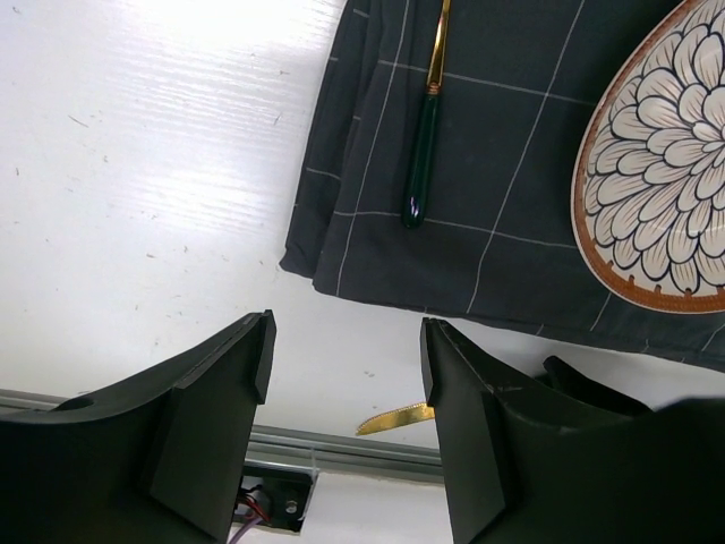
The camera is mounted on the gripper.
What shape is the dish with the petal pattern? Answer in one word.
Round
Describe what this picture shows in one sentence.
A black gripper is over a white surface with a dark checked cloth, a petal-patterned plate, a green-handled utensil and a gold-colored blade.
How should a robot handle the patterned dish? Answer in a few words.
Gently by the rim, keeping it level
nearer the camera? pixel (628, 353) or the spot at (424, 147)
the spot at (424, 147)
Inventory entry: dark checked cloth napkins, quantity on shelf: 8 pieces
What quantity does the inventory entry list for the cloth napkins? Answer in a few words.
8 pieces
